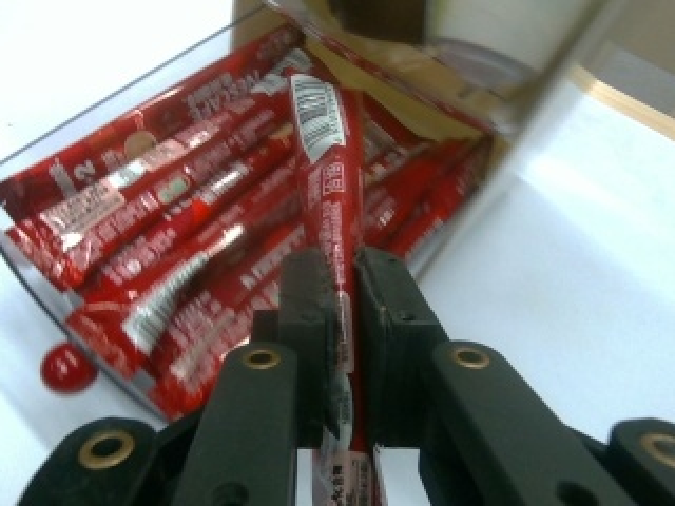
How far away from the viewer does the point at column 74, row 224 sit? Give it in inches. 5.7
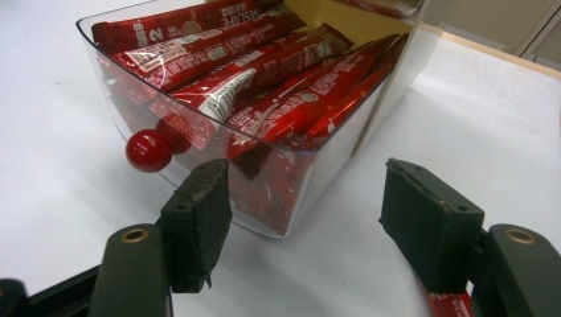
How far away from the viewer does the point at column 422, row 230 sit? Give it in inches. 3.0
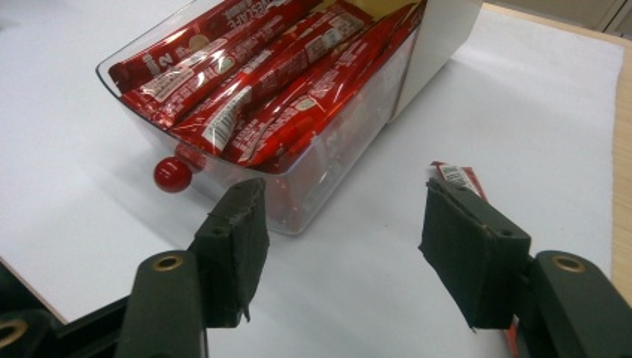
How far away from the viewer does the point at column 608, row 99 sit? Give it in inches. 11.1
